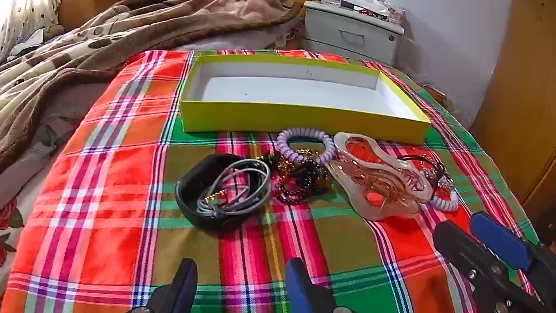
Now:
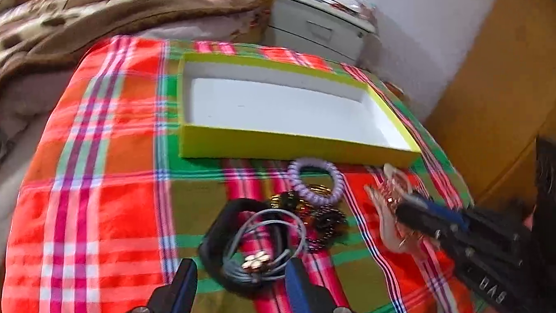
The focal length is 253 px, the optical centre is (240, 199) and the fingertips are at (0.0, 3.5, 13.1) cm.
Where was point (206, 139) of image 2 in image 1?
[201, 113]
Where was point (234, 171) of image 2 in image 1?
[228, 139]
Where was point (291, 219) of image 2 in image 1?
[262, 167]
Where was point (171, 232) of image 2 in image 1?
[160, 181]
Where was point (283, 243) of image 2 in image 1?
[253, 188]
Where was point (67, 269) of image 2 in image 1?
[76, 206]
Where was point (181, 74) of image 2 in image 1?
[197, 73]
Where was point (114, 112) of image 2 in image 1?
[138, 104]
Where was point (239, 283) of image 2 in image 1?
[204, 218]
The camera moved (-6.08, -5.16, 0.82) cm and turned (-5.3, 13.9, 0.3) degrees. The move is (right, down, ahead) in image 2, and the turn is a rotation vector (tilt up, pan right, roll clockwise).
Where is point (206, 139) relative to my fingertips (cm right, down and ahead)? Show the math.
Match in image 1: (201, 113)
Lens distortion: small
Without the rotation = (201, 113) rotated by (5.3, -13.9, -0.3) degrees = (131, 79)
Shift in x = 131 − 206 = -75 px
Pixels from centre = 131 − 240 = -109 px
Depth = (focal length × move right − pixels from centre × move ahead) ÷ shift = (253 × (-6.08) − (-109) × 0.82) ÷ (-75) = (-1538.24 − (-89.38)) ÷ (-75) = -1448.86 ÷ (-75) = 19.3 cm
Right of the camera = (x − centre x) × depth ÷ focal length = (206 − 240) × 19.3 ÷ 253 = -2.6 cm
Down from the camera = (y − centre y) × depth ÷ focal length = (139 − 199) × 19.3 ÷ 253 = -4.6 cm
Offset = (right, down, depth) − fingertips = (-2.6, -4.6, 19.3) − (0.0, 3.5, 13.1) = (-2.6, -8.1, 6.2) cm
Between the fingers? no
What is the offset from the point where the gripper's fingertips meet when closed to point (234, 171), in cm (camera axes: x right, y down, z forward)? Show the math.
Match in image 1: (228, 139)
Lens distortion: small
Without the rotation = (228, 139) rotated by (5.3, -13.9, -0.3) degrees = (163, 111)
Shift in x = 163 − 234 = -71 px
Pixels from centre = 163 − 240 = -77 px
Depth = (focal length × move right − pixels from centre × move ahead) ÷ shift = (253 × (-6.08) − (-77) × 0.82) ÷ (-71) = (-1538.24 − (-63.14)) ÷ (-71) = -1475.1 ÷ (-71) = 20.8 cm
Right of the camera = (x − centre x) × depth ÷ focal length = (234 − 240) × 20.8 ÷ 253 = -0.5 cm
Down from the camera = (y − centre y) × depth ÷ focal length = (171 − 199) × 20.8 ÷ 253 = -2.3 cm
Offset = (right, down, depth) − fingertips = (-0.5, -2.3, 20.8) − (0.0, 3.5, 13.1) = (-0.5, -5.8, 7.7) cm
Between the fingers? no
